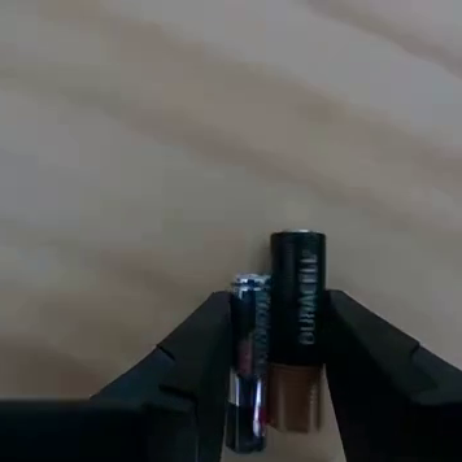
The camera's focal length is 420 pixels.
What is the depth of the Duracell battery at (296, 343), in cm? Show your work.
True size ≈ 4.8 cm
Endpoints: (294, 431), (299, 230)
Apparent size = √((299 - 294)² + (431 - 230)²) = 201 px
Depth = focal length × true size / apparent size = 420 × 4.8 / 201 = 10.0 cm
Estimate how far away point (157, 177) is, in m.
0.115
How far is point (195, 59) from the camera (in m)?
0.117
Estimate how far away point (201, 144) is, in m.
0.115
